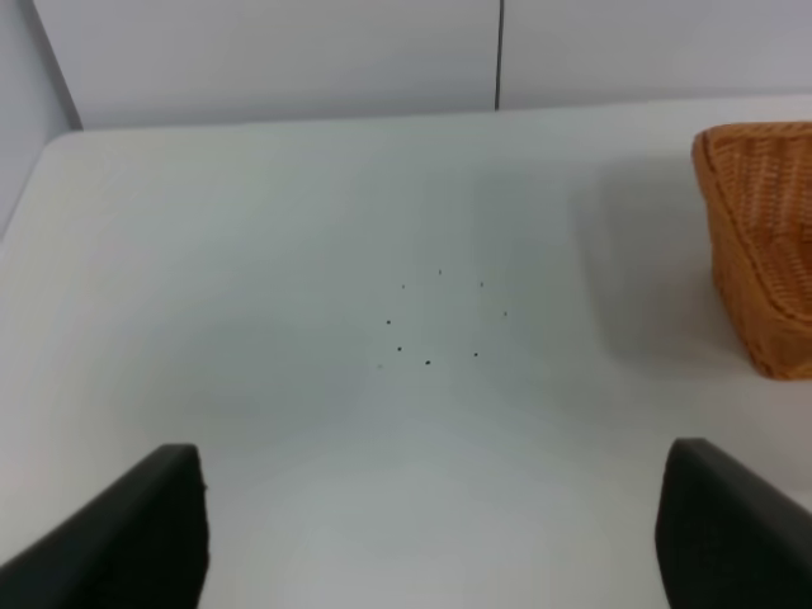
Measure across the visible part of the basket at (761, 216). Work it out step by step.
Actual size ~ 16.4 cm
Opposite edges: (751, 123), (751, 360)
Apparent size = 360 - 123 = 237 px
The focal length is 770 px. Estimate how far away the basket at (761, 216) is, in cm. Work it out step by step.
Depth = focal length * actual size / apparent size = 770 * 16.4 / 237 = 53.3 cm
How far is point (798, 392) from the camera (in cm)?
48.8
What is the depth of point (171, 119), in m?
0.789
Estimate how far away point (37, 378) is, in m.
0.541
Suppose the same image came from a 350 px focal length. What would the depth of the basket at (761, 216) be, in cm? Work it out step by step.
Depth = focal length * actual size / apparent size = 350 * 16.4 / 237 = 24.2 cm
